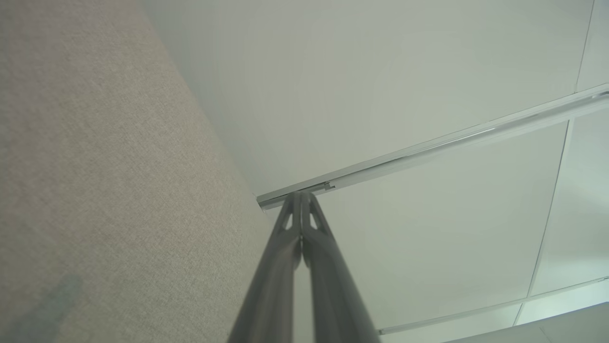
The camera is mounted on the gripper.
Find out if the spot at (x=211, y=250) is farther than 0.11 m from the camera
Yep

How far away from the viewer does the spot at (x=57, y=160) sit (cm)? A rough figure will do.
14

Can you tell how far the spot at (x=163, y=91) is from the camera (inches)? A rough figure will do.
11

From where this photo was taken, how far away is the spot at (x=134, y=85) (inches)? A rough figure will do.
9

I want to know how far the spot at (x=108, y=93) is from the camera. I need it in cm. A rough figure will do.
20

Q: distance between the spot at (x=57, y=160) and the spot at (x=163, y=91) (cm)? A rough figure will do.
16

